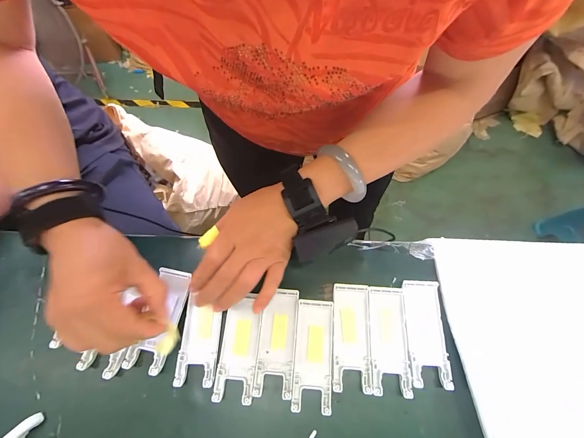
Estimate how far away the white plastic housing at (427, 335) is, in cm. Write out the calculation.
Opposite edges: (430, 281), (445, 389)
Real size ≈ 11.8 cm
Apparent size = √((445 − 430)² + (389 − 281)²) = 109 px
Focal length ≈ 290 px
Depth = focal length × real size ÷ apparent size = 290 × 11.8 ÷ 109 = 31.4 cm
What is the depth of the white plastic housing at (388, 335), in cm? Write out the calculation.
Opposite edges: (397, 288), (405, 398)
Real size ≈ 11.9 cm
Apparent size = √((405 − 397)² + (398 − 288)²) = 110 px
Depth = focal length × real size ÷ apparent size = 290 × 11.9 ÷ 110 = 31.4 cm
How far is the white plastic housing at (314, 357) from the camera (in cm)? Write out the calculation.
Opposite edges: (330, 301), (322, 414)
Real size ≈ 11.9 cm
Apparent size = √((330 − 322)² + (414 − 301)²) = 113 px
Depth = focal length × real size ÷ apparent size = 290 × 11.9 ÷ 113 = 30.5 cm
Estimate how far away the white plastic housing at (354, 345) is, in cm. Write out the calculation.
Opposite edges: (364, 285), (364, 393)
Real size ≈ 11.6 cm
Apparent size = 393 − 285 = 108 px
Depth = focal length × real size ÷ apparent size = 290 × 11.6 ÷ 108 = 31.1 cm
